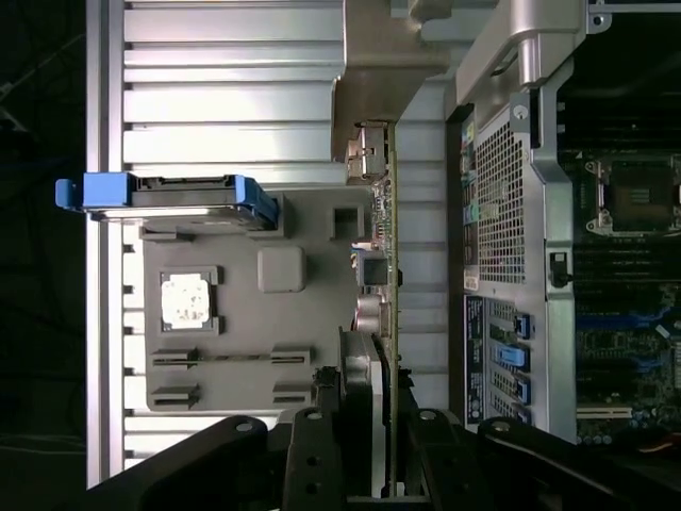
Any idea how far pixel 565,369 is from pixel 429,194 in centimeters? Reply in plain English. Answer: approx 21.6 cm
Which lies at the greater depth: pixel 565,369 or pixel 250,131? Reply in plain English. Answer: Pixel 250,131 is the farther one.
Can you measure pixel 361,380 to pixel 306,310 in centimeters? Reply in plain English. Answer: 28.1 cm
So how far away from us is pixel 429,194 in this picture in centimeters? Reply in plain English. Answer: 40.6 cm, roughly.
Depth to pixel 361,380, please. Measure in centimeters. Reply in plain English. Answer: Around 12.3 cm.
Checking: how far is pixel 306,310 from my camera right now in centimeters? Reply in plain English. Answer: 40.1 cm.
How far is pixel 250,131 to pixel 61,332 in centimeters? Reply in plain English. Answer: Around 120.1 cm.
